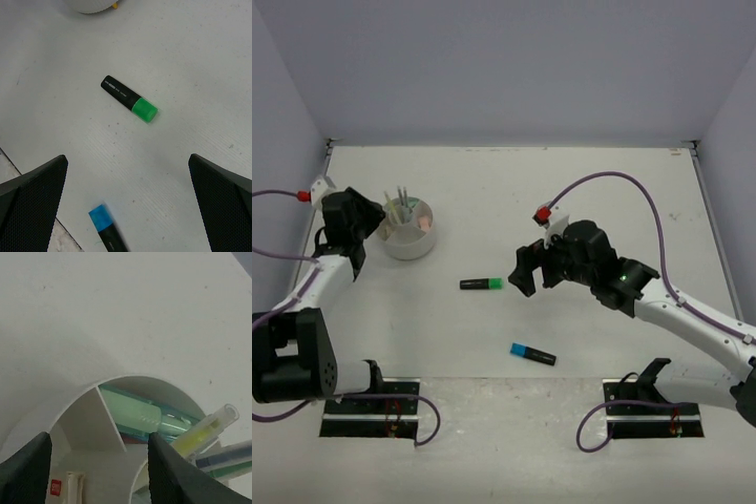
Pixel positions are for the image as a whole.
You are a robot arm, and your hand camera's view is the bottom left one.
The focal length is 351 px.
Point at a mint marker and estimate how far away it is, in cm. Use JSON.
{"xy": [136, 414], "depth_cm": 21.5}
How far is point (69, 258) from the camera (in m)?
0.30
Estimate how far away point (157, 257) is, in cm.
36.0
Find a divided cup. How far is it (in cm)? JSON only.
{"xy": [91, 407], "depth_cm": 20.2}
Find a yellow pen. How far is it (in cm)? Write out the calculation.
Location: (203, 431)
Endpoints: (199, 421), (214, 441)
Apparent span = sqrt((214 - 199)^2 + (441 - 421)^2) = 25 px
True span ≈ 1.2 cm
Distance = focal length * true span / apparent span = 351 * 1.2 / 25 = 16.8 cm
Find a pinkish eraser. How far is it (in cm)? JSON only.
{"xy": [63, 499], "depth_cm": 19.1}
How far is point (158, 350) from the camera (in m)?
0.35
